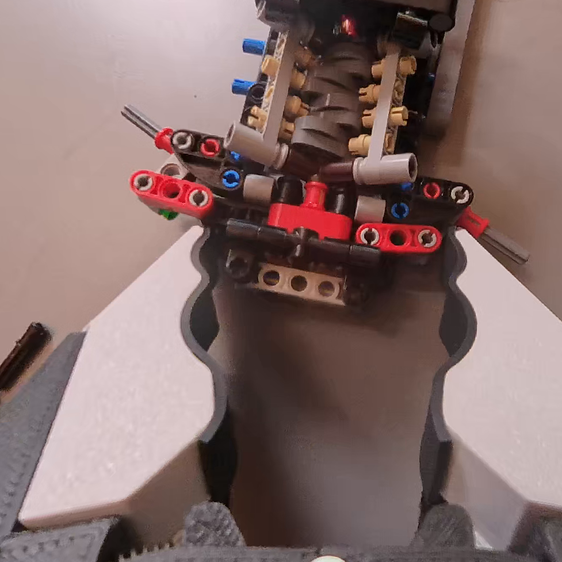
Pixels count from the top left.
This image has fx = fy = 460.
What is the depth value of point [110, 61]?
roughly 17.9 centimetres
How far does the camera sit from point [436, 418]?
roughly 7.2 centimetres
Depth of point [313, 314] from the viewer?
roughly 15.1 centimetres
what depth is point [507, 354] at
roughly 8.2 centimetres
From the camera's point of view, is point [345, 392] more than 30 centimetres away? Yes or no?
no
distance camera point [84, 87]
roughly 17.9 centimetres
